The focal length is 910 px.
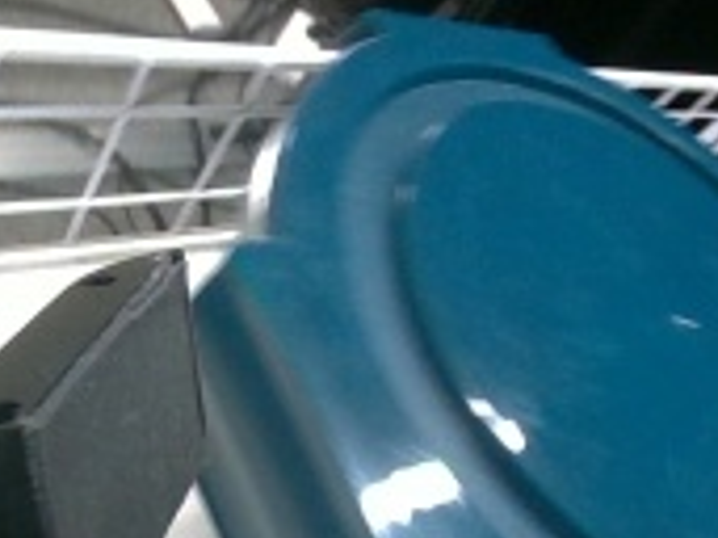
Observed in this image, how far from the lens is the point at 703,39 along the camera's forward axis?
1356mm

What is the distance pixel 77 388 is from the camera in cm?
8.0

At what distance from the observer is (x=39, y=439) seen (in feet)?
0.240

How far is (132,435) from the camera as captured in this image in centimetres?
9.2

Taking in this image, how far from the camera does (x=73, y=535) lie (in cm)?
7.9

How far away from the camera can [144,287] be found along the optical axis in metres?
0.099

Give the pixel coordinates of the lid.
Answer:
(564,380)

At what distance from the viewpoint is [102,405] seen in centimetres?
8.6
